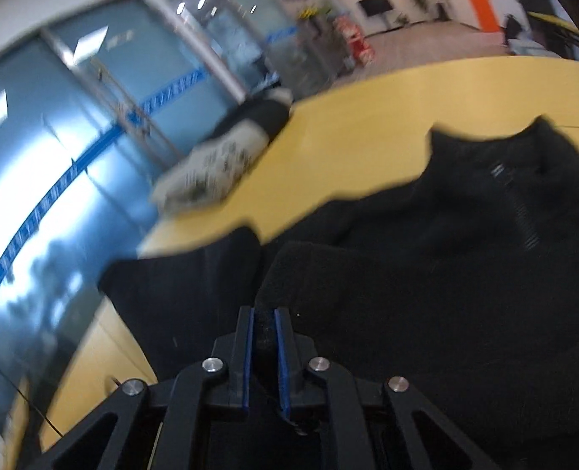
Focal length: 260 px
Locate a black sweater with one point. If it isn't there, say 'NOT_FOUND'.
(x=461, y=263)

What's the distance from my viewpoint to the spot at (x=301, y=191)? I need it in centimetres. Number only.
37.3

